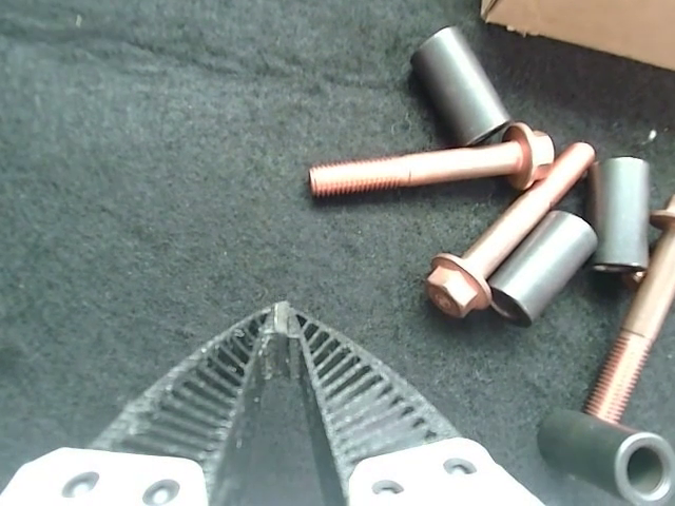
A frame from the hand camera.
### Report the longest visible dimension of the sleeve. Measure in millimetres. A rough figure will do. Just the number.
36

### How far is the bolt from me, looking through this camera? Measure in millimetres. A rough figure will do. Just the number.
147

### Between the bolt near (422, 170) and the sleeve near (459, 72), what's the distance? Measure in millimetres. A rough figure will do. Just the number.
32

